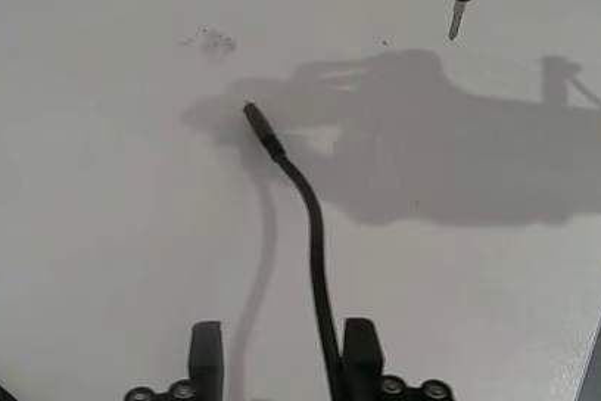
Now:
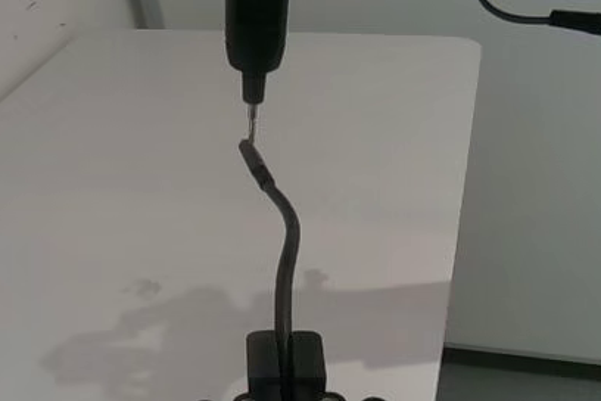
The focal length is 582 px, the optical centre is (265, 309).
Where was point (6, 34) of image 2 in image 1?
out of view
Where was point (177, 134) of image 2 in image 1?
out of view
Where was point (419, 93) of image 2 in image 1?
out of view
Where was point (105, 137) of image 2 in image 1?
out of view
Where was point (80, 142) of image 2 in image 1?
out of view
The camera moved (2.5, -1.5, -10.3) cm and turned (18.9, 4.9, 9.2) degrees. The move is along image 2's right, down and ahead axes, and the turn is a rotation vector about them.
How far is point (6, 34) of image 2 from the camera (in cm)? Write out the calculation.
In image 1: out of view, so can't triangulate
Depth ~ 68.2 cm
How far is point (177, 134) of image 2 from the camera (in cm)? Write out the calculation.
In image 1: out of view, so can't triangulate
Depth ~ 63.3 cm
